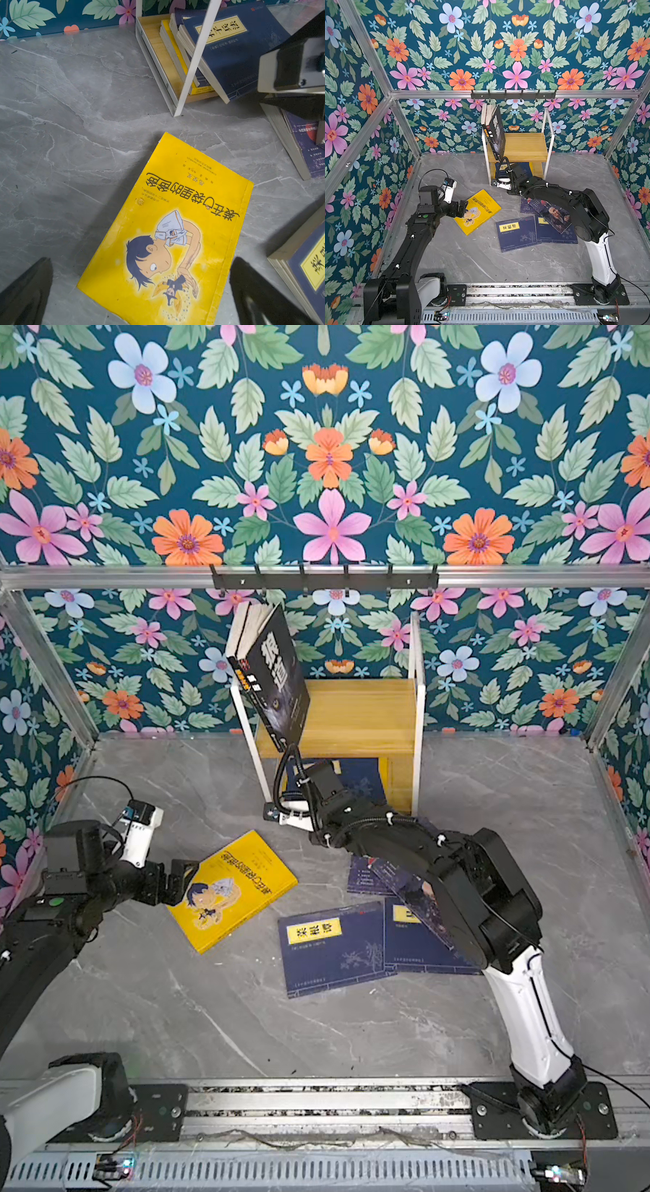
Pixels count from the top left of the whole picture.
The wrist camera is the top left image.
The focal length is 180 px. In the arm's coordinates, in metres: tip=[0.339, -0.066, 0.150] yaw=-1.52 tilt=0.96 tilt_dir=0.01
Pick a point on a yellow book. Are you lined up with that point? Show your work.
Yellow book: at (173, 219)
Where the gripper would land if lowered vertically: (134, 269)
Error right in the picture ≈ 0.049 m
Error up in the picture ≈ 0.049 m
Picture right, in the arm's axes = (cos(yaw), sin(yaw)) = (cos(-1.52), sin(-1.52)) = (0.051, -0.999)
Picture up, in the arm's axes = (-sin(yaw), cos(yaw)) = (0.999, 0.051)
Move = error right × picture right + error up × picture up = 0.049 × (0.051, -0.999) + 0.049 × (0.999, 0.051) = (0.051, -0.046) m
New position = tip + move = (0.339, -0.066) + (0.051, -0.046) = (0.390, -0.112) m
Length of the move = √(0.051² + (-0.046)²) = 0.069 m
Lined up (within 0.02 m)? 0.069 ≥ 0.02, so no
